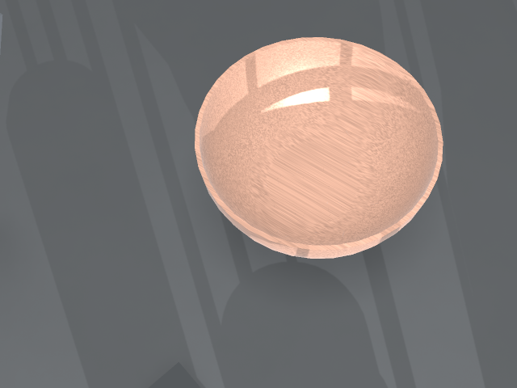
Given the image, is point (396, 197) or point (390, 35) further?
point (390, 35)

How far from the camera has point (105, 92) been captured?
592 millimetres

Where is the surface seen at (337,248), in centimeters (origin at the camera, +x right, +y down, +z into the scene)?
(4.7, 3.2, 46.0)

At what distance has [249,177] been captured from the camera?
548 millimetres

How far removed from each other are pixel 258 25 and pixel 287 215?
0.172 metres

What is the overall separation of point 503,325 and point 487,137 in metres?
0.143

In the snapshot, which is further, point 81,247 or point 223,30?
point 223,30

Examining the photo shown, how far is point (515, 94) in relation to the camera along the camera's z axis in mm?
589

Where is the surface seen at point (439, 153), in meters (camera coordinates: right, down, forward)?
(0.115, -0.025, 0.489)

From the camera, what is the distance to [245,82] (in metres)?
0.538

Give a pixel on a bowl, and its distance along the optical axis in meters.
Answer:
(318, 146), 0.564 meters

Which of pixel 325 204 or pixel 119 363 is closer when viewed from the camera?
pixel 119 363

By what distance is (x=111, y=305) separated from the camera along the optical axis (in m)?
0.514

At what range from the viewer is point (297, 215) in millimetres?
539

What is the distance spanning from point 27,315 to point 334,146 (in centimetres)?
24.3

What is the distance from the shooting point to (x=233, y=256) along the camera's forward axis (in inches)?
20.86

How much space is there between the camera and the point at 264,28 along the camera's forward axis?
2.032 feet

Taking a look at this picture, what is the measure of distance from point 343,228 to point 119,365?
175 millimetres
